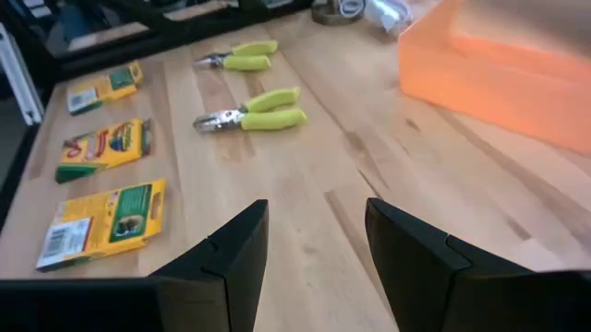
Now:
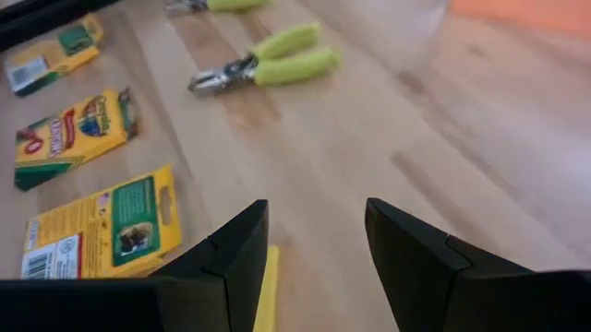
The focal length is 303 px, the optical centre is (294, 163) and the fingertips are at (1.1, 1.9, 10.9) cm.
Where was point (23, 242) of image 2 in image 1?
[52, 217]
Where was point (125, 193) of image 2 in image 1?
[129, 193]
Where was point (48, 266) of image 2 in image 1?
[65, 236]
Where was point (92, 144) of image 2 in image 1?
[115, 156]
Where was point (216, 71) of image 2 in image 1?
[216, 115]
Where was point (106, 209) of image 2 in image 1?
[113, 203]
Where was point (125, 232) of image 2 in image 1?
[123, 220]
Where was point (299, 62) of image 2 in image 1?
[277, 116]
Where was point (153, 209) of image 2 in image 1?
[146, 207]
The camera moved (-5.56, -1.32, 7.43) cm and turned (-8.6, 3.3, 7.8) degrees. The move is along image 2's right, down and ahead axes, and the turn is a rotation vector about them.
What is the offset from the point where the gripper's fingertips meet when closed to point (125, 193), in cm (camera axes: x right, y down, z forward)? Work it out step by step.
Match in image 1: (129, 193)
Lens distortion: small
With the camera's turn undone = (129, 193) rotated by (8.6, -3.3, -7.8) degrees = (110, 172)
Shift in y = 172 - 193 = -21 px
Pixels from centre = 172 - 163 = 9 px
Depth = (focal length * move down - pixels from centre * move ahead) / shift = (303 * (-1.32) - 9 * 7.43) / (-21) = (-399.96 - 66.87) / (-21) = -466.83 / (-21) = 22.2 cm
Right of the camera = (x - centre x) * depth / focal length = (125 - 294) * 22.2 / 303 = -12.4 cm
Down from the camera = (y - centre y) * depth / focal length = (193 - 163) * 22.2 / 303 = 2.2 cm
Offset = (right, down, depth) - fingertips = (-12.4, 2.2, 22.2) - (1.1, 1.9, 10.9) = (-13.5, 0.3, 11.3) cm
Would closing now pinch that exact spot? no
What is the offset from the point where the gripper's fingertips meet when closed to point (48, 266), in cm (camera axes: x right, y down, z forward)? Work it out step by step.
Match in image 1: (65, 236)
Lens distortion: small
With the camera's turn undone = (65, 236) rotated by (8.6, -3.3, -7.8) degrees = (54, 223)
Shift in y = 223 - 266 = -43 px
Pixels from centre = 223 - 163 = 60 px
Depth = (focal length * move down - pixels from centre * move ahead) / shift = (303 * (-1.32) - 60 * 7.43) / (-43) = (-399.96 - 445.8) / (-43) = -845.76 / (-43) = 19.7 cm
Right of the camera ≈ -16.2 cm
Down from the camera ≈ 6.8 cm
Offset = (right, down, depth) - fingertips = (-16.2, 6.8, 19.7) - (1.1, 1.9, 10.9) = (-17.3, 4.9, 8.8) cm
Would closing now pinch that exact spot? no
